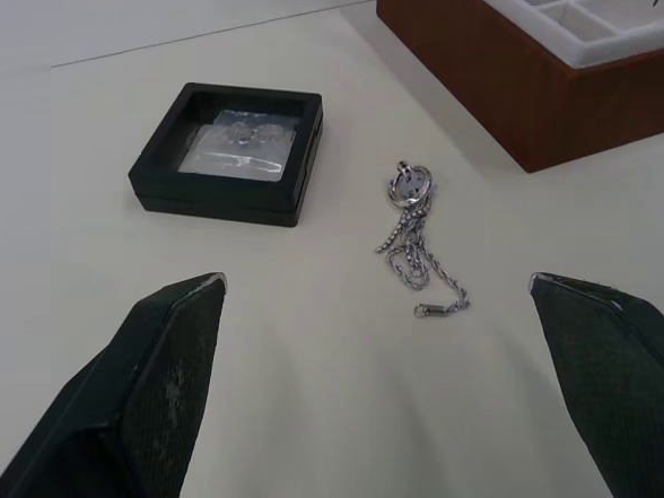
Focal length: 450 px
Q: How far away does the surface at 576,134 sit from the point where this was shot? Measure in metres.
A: Estimated at 0.202 metres.
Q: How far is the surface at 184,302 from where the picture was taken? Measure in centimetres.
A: The camera is 7.7 centimetres from the surface at 184,302.
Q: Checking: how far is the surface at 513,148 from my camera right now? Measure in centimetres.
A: Depth: 21.3 centimetres.
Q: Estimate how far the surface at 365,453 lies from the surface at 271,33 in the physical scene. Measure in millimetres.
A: ~256 millimetres
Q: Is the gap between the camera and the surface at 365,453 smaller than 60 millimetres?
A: No.
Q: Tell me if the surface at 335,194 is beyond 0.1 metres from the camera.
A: Yes.
